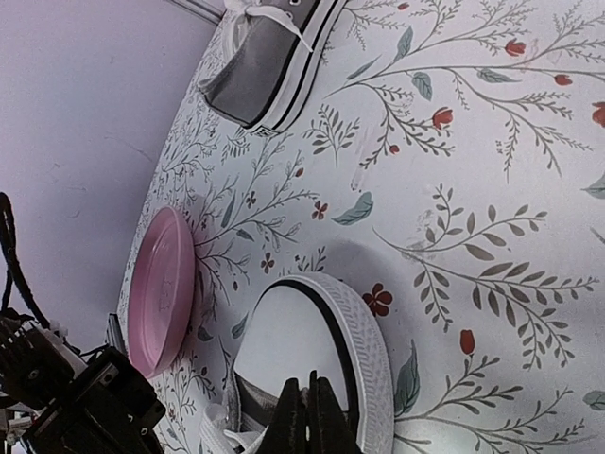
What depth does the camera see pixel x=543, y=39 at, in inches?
4.1 inches
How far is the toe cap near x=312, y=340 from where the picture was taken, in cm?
12.3 centimeters
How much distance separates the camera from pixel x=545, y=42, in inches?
4.0 inches
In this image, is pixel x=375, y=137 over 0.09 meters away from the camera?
Yes
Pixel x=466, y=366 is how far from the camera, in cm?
10.4 centimeters
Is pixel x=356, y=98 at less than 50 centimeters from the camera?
Yes
